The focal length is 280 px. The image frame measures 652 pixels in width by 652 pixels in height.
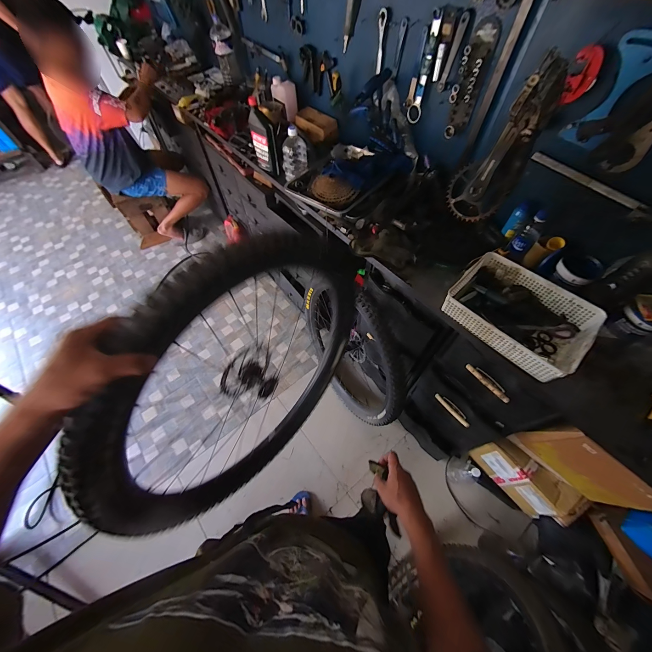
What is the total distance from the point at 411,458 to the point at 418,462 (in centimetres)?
3.7

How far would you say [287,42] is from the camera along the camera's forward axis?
118.3cm

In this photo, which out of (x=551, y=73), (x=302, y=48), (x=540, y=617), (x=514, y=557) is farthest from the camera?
(x=302, y=48)

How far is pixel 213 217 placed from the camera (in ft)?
7.700

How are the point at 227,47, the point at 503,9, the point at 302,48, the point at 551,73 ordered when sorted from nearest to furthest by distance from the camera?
the point at 551,73 < the point at 503,9 < the point at 302,48 < the point at 227,47

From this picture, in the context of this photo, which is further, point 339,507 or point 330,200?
point 339,507

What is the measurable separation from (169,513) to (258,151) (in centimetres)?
122.3

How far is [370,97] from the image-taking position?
0.956m

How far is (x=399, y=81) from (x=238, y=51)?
99.0cm

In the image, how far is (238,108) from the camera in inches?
50.14

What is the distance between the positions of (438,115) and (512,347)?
76.2cm

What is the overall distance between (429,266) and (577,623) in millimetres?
1117

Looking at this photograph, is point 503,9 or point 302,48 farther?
point 302,48

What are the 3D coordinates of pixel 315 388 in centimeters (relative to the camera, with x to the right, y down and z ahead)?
(-3.6, 21.6, 94.7)

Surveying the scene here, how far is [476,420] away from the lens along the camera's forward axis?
94.4 centimetres

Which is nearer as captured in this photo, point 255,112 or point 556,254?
point 556,254

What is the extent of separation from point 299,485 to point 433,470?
25.42 inches

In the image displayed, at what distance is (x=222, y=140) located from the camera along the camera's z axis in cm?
138.2

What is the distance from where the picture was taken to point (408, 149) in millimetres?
1015

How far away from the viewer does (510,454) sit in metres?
0.968

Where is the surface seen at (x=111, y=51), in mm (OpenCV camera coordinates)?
(-1441, -1842, 1849)

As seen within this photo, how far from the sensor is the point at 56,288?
1.914 metres

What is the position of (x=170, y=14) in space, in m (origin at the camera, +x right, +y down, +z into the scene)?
(-1.040, -2.076, 1.838)
